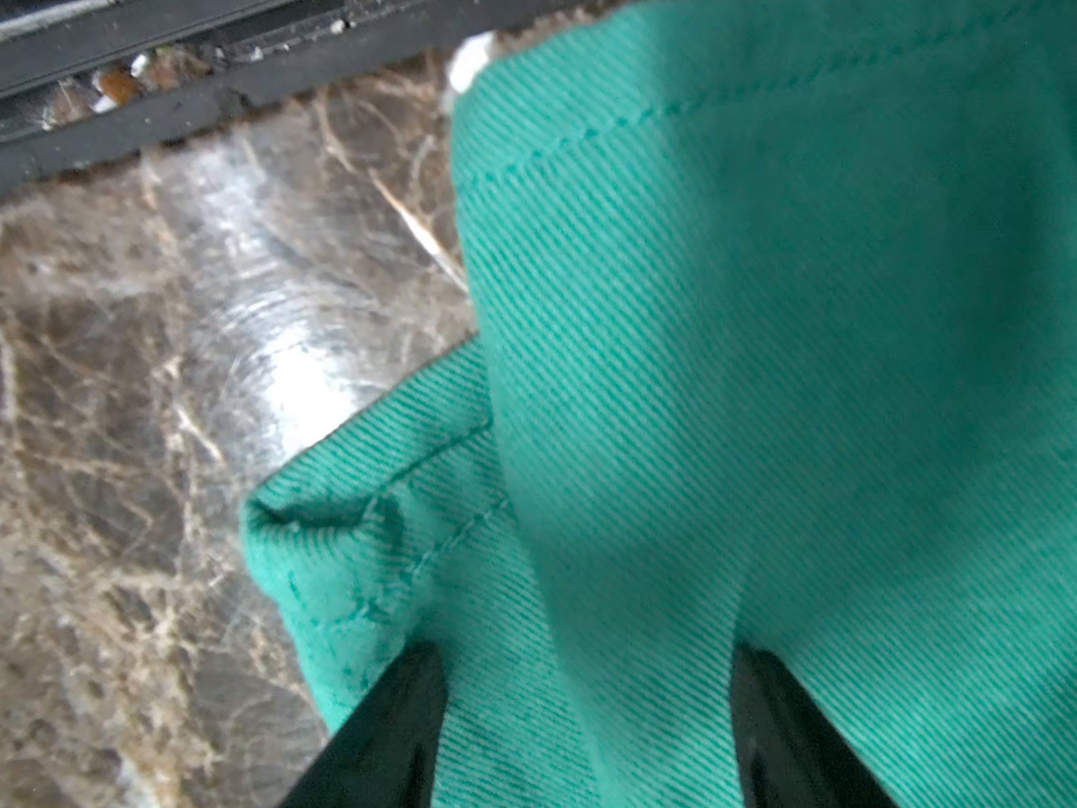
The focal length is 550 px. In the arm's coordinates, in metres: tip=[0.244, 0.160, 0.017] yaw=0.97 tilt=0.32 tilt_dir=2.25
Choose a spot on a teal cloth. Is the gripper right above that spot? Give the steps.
Teal cloth: at (1075, 232)
Where the gripper would land: (586, 677)
Gap right in the picture ≈ 0.078 m
Gap up in the picture ≈ 0.070 m
Picture right, in the arm's axes = (cos(yaw), sin(yaw)) = (cos(0.97), sin(0.97)) = (0.565, 0.825)
Picture up, in the arm's axes = (-sin(yaw), cos(yaw)) = (-0.825, 0.565)
Move = gap right × picture right + gap up × picture up = 0.078 × (0.565, 0.825) + 0.070 × (-0.825, 0.565) = (-0.014, 0.104) m
Goal = tip + move = (0.244, 0.160) + (-0.014, 0.104) = (0.230, 0.264) m
Distance to move = √((-0.014)² + 0.104²) = 0.105 m
Lined up (within 0.02 m)? 0.105 ≥ 0.02, so no
